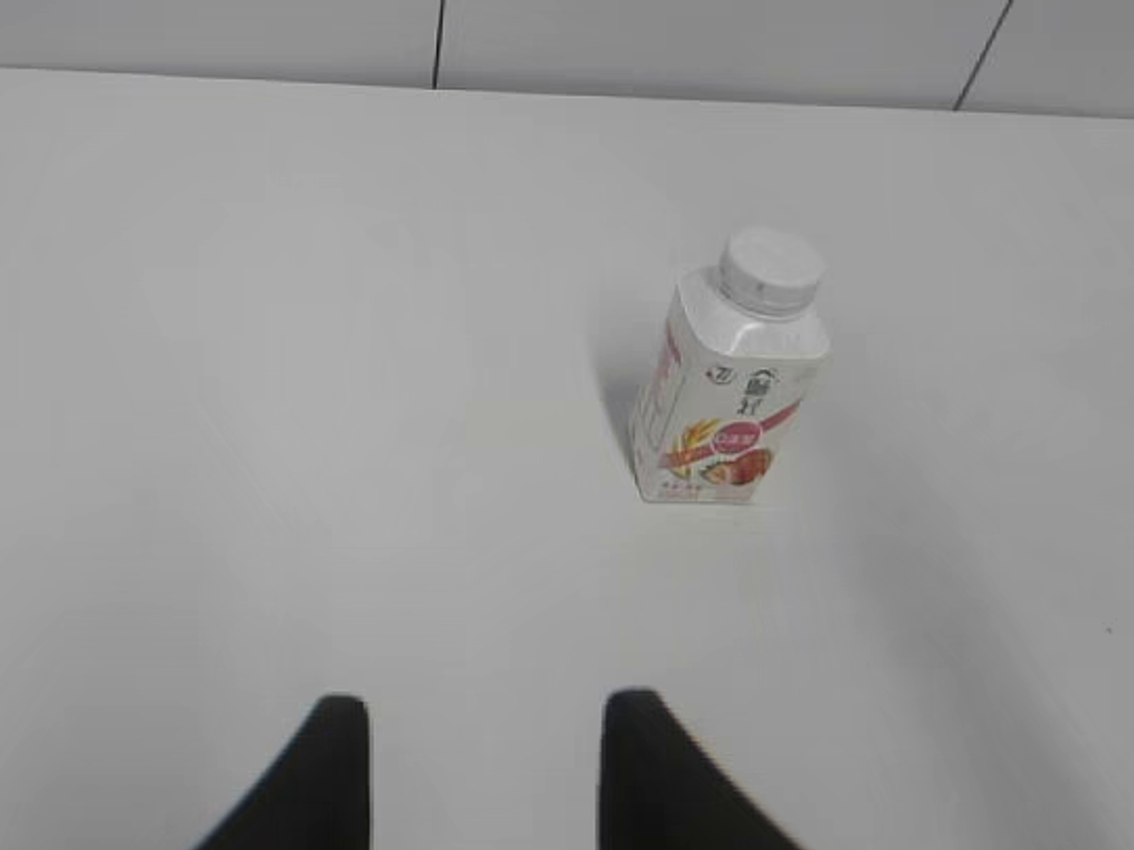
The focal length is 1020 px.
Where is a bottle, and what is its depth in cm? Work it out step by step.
Pixel: (731, 385)
Opposite edges: (688, 502), (782, 232)
Span in the image = √((782 - 688)² + (502 - 232)²) = 286 px
True span ≈ 10.4 cm
Distance = focal length × true span / span in the image = 1020 × 10.4 / 286 = 37.1 cm
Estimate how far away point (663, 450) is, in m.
0.37
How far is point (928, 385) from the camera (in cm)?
45.6
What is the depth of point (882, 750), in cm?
32.6
